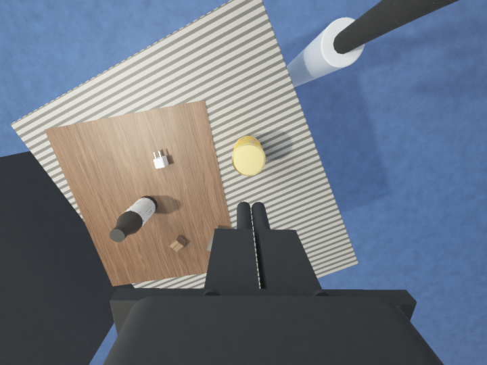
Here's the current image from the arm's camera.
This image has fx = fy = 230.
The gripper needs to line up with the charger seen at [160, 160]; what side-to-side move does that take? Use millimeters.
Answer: left by 190
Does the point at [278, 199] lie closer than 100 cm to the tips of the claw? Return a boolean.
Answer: true
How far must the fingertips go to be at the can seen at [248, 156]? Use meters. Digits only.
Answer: 0.288
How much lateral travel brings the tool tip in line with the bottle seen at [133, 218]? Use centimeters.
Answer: left by 23.4
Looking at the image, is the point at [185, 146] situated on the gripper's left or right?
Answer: left
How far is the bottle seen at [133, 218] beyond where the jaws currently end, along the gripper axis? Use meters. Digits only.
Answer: 0.296
